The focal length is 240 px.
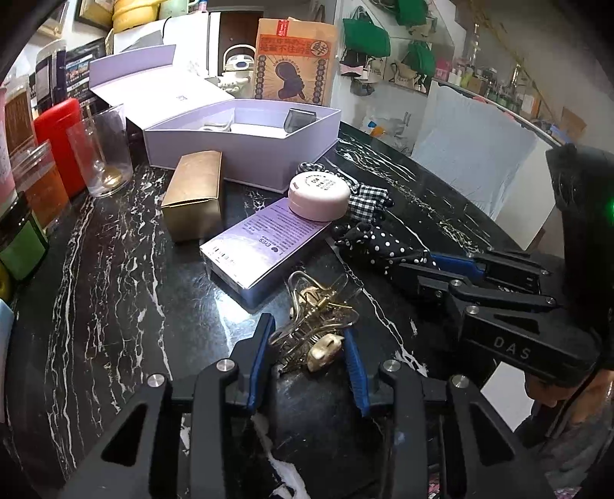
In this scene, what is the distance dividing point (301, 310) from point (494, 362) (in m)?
0.10

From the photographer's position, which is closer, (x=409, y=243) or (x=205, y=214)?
(x=205, y=214)

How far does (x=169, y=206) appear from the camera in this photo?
0.472 ft

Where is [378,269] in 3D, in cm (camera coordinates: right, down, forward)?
(5.2, 0.7, 16.6)

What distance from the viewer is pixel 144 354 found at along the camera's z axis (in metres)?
0.11

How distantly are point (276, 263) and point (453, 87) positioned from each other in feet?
6.04

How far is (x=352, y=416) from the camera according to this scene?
0.10 meters

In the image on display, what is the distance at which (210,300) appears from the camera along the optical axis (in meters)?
0.14

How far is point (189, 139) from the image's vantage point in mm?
219

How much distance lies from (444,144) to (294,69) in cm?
64.3

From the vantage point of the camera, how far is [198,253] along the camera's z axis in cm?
16.5

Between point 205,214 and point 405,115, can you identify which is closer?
point 205,214

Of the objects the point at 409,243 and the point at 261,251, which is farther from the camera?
the point at 409,243

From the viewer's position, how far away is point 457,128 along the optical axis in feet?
2.08

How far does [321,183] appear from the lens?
0.584 ft

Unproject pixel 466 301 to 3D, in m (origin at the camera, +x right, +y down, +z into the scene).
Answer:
(0.084, 0.022, 0.101)

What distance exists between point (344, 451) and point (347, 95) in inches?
93.08
